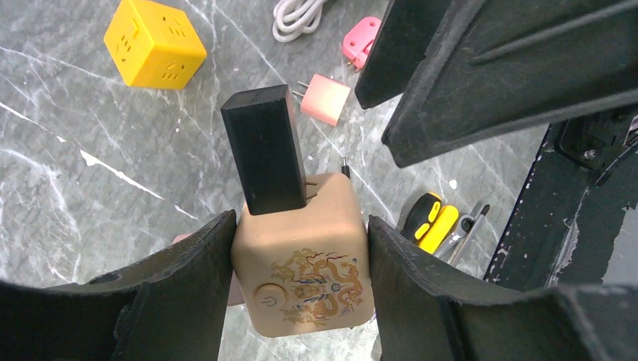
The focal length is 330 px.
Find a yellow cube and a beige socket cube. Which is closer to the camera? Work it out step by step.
Yellow cube: at (151, 39), depth ≈ 27.6 cm
Beige socket cube: at (299, 247), depth ≈ 12.7 cm
Depths: 12.7 < 27.6
Closer to the camera: beige socket cube
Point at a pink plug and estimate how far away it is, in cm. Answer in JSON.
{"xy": [360, 37], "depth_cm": 36.7}
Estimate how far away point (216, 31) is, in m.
0.371
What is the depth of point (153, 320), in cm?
7.1
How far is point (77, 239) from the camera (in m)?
0.316
